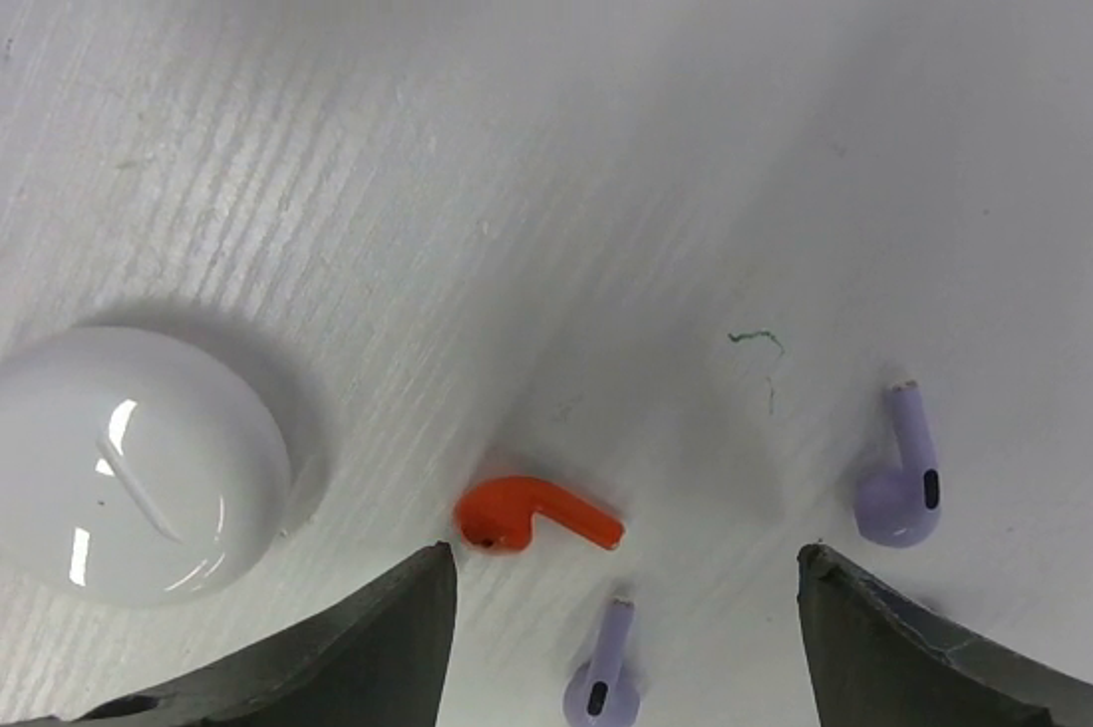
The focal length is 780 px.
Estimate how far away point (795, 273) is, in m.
0.138
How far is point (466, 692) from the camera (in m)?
0.169
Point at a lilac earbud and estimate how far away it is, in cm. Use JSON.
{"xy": [601, 682], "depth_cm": 15.7}
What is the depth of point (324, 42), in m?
0.115
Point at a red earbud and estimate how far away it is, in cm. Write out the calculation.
Pixel: (505, 507)
Edges: (453, 516), (608, 510)
Apparent size = sqrt((608 - 453)^2 + (516 - 510)^2) = 155 px
Real size ≈ 3.0 cm
Depth = focal length * real size / apparent size = 780 * 3.0 / 155 = 15.1 cm
